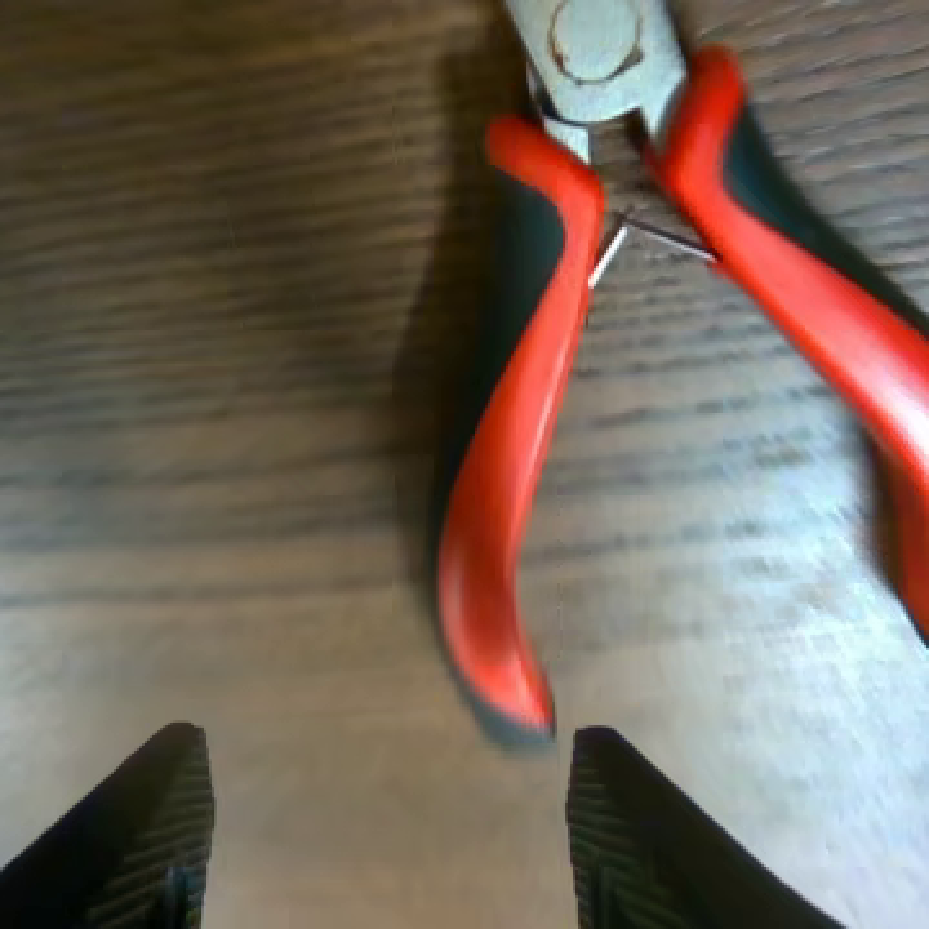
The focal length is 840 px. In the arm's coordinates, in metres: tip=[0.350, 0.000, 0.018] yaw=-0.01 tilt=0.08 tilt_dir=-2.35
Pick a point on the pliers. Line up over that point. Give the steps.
Pliers: pixel (612, 73)
Where the gripper would land: (396, 612)
Offset right in the image ≈ 0.019 m
Offset up in the image ≈ 0.071 m
Image right, in the arm's axes = (cos(yaw), sin(yaw)) = (cos(-0.01), sin(-0.01)) = (1.000, -0.010)
Image up, in the arm's axes = (-sin(yaw), cos(yaw)) = (0.010, 1.000)
Move = offset right × image right + offset up × image up = 0.019 × (1.000, -0.010) + 0.071 × (0.010, 1.000) = (0.020, 0.071) m
Target = tip + move = (0.350, 0.000) + (0.020, 0.071) = (0.370, 0.071) m
Distance to move = √(0.020² + 0.071²) = 0.074 m
Already lined up (within 0.02 m)? 0.074 ≥ 0.02, so no
